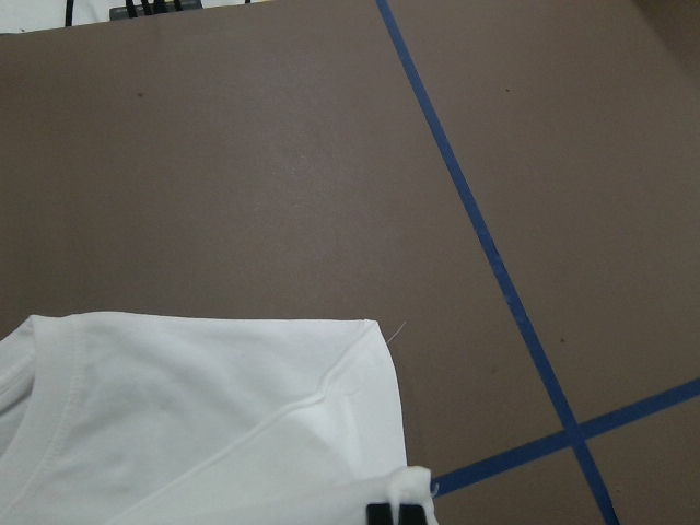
Prompt: Which object lies further away from the lens, the point at [55, 292] or the point at [347, 196]?
Response: The point at [347, 196]

Prompt: Work out how far the point at [431, 142] is from the camera's viewpoint. Report lengths in centimeters.
Response: 39.4 cm

Prompt: camera to the point at [190, 360] distance pls
Report lengths in centimeters.
Response: 30.6 cm

Prompt: the depth at the point at [59, 257], in centimeters?
Response: 32.2 cm

